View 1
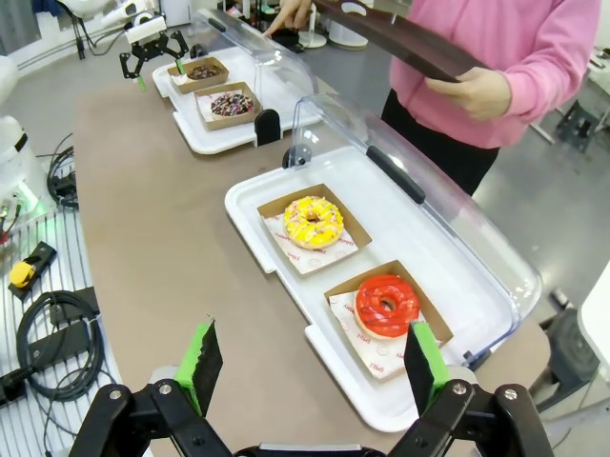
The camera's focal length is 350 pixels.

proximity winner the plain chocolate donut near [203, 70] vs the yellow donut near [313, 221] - The yellow donut
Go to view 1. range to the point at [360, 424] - 389 mm
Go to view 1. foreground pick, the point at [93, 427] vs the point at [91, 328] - The point at [93, 427]
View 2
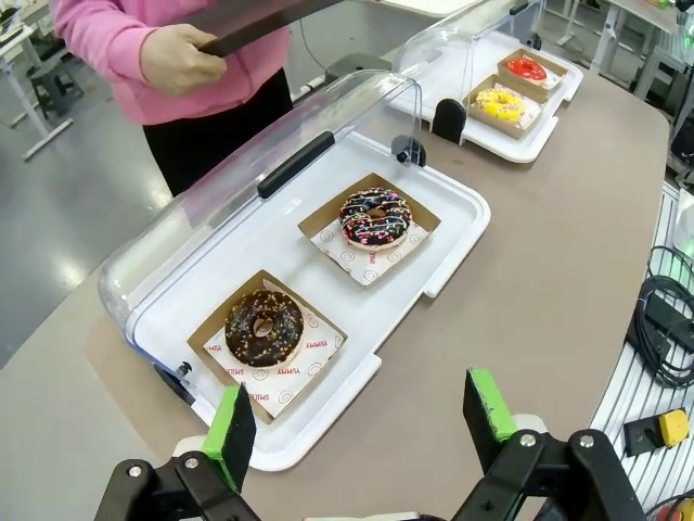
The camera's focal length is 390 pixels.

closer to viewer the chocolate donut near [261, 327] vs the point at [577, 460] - The point at [577, 460]
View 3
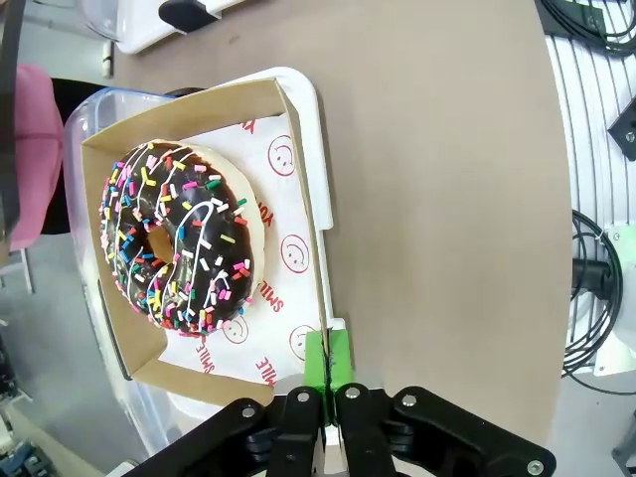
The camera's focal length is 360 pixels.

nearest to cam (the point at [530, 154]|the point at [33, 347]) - The point at [530, 154]
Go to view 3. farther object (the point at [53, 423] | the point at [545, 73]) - The point at [53, 423]
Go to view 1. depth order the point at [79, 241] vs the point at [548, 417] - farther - The point at [548, 417]
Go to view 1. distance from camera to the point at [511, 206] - 1942 mm
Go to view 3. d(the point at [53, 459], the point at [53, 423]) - 928 mm
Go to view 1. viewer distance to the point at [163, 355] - 424 mm
